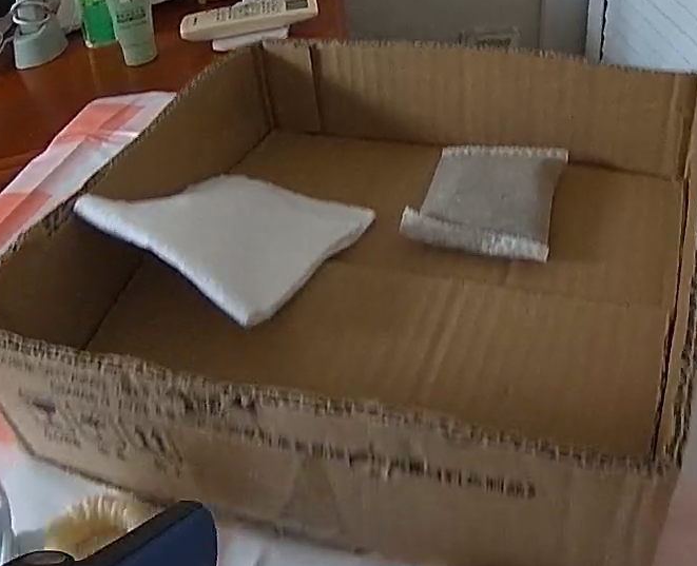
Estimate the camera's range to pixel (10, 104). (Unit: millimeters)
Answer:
709 millimeters
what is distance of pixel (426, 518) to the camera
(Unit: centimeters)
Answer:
21.9 centimeters
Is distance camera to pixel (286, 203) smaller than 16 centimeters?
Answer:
no
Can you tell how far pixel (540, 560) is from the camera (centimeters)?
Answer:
21.5 centimeters
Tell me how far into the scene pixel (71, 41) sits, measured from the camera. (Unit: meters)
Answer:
0.805 meters
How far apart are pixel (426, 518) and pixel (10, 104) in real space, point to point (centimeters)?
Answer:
65.2 centimeters
